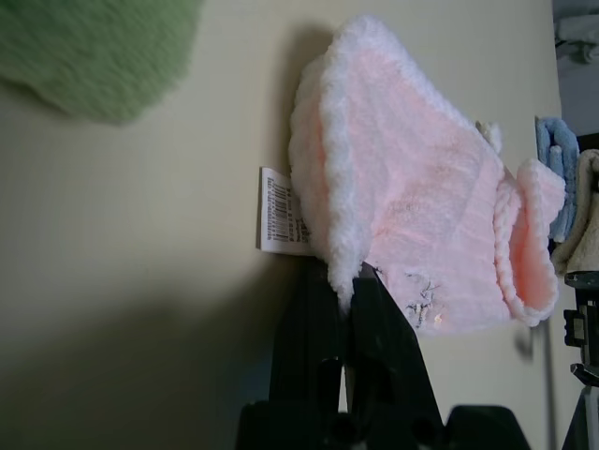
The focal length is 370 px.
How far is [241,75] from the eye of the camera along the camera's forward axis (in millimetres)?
108

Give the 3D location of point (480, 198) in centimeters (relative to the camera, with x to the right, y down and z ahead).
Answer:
(9.9, -1.7, 19.9)

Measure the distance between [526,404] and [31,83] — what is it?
432mm

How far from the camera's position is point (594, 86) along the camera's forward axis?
5.793 ft

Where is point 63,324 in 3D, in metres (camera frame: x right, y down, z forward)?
(-0.045, 0.018, 0.070)

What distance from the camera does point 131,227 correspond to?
3.17 inches

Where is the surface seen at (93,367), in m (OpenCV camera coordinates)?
(-0.042, 0.028, 0.074)

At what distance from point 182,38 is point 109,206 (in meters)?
0.049

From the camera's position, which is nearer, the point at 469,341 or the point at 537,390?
the point at 469,341

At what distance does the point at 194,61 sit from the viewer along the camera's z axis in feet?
0.316

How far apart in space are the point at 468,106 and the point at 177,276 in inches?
10.43

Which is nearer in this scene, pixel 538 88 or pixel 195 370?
pixel 195 370

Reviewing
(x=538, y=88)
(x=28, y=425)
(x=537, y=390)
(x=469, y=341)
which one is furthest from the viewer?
(x=538, y=88)

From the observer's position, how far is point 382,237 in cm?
13.1

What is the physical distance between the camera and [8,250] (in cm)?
6.4

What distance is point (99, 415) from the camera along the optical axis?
0.246 ft

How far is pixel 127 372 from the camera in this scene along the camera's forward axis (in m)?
0.079

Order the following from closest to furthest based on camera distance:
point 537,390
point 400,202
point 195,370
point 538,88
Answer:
point 195,370 < point 400,202 < point 537,390 < point 538,88

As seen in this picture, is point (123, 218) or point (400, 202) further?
point (400, 202)

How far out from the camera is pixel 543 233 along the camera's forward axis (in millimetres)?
249

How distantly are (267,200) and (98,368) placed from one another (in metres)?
0.062

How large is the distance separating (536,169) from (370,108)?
0.631ft

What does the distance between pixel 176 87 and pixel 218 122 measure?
0.014 m
